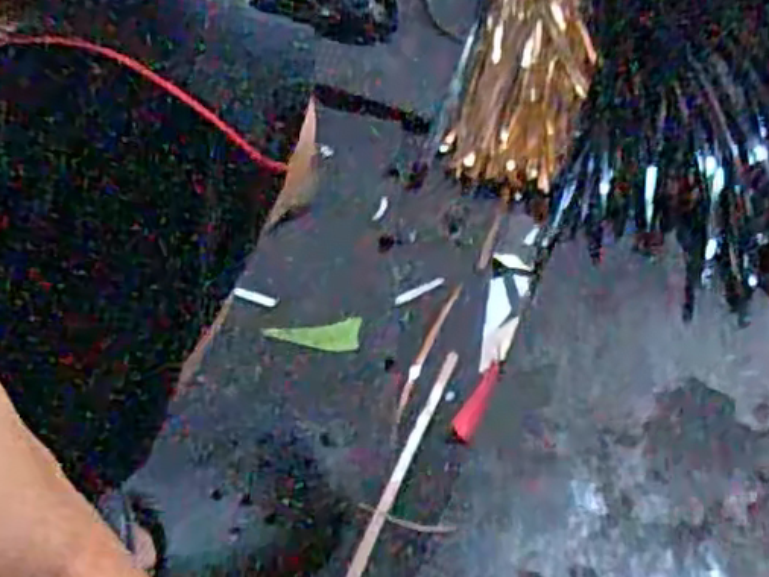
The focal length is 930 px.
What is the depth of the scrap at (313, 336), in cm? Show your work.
Edges: (265, 337), (362, 324)
Physical size: about 7.8 cm
Apparent size = sqrt((362 - 265)^2 + (337 - 324)^2) = 98 px
Distance from the camera = focal length * physical size / apparent size = 930 * 7.8 / 98 = 74.0 cm
